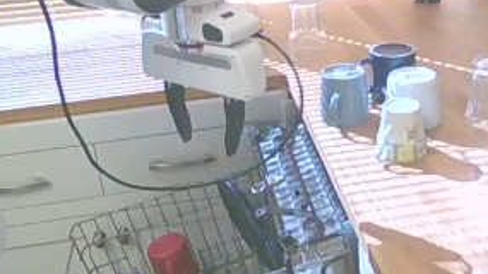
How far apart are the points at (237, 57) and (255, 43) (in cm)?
4.0
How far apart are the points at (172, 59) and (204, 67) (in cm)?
6.1
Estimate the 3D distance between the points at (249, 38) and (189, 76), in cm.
10.9
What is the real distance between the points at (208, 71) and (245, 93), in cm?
6.6
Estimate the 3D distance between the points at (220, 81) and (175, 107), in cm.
11.8
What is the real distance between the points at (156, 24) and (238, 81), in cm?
16.6
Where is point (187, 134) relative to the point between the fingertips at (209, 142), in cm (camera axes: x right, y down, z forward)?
-3.5, -1.2, 1.6
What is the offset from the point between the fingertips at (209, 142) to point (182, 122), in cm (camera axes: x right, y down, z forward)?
-4.0, -3.0, 0.2
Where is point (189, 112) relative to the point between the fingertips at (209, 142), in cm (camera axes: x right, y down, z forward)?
-3.2, -4.5, 1.0
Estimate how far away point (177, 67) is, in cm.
92.9
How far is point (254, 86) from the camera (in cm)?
87.2
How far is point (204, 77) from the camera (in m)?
0.904
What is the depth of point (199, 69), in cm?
90.4
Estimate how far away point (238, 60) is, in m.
0.849
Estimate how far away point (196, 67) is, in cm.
90.7
